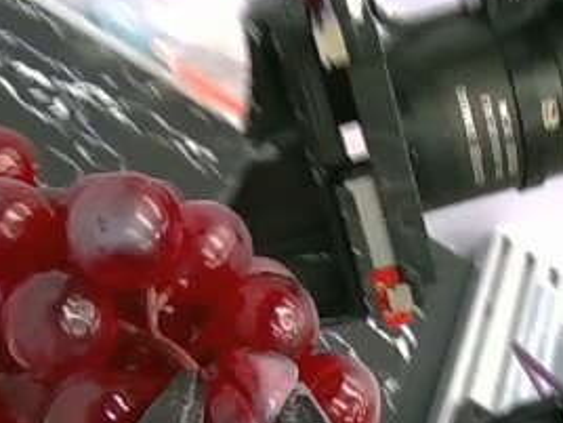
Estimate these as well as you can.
Query: What's the z-distance of the point at (335, 188) from the camera? Measure in centimeters.
Result: 23.9 cm.
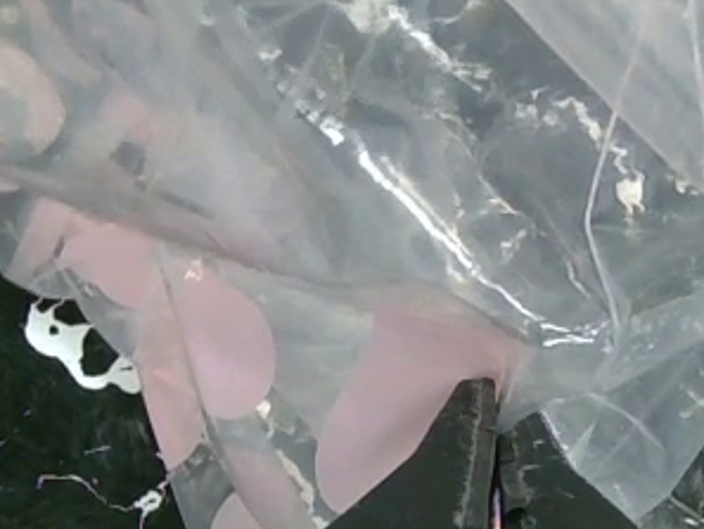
Query: What's the z-distance of the point at (425, 489) from the camera? Measure in centimeters.
Result: 9.8 cm.
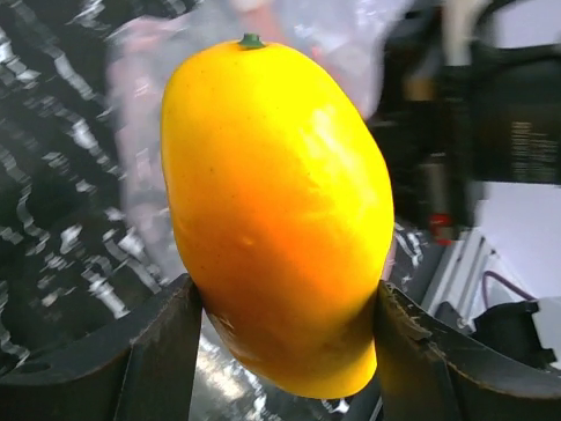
Query: What's the z-distance of the point at (410, 205) from the camera? Measure in centimeters.
Result: 22.7 cm.
